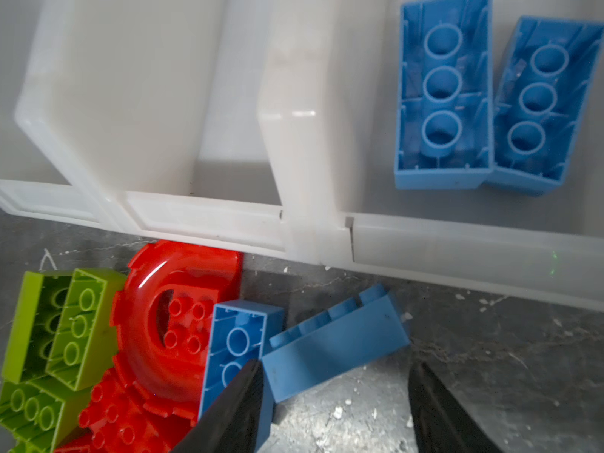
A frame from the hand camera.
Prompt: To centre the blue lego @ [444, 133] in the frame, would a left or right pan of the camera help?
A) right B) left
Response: A)

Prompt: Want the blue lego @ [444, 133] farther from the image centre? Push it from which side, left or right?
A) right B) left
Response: B)

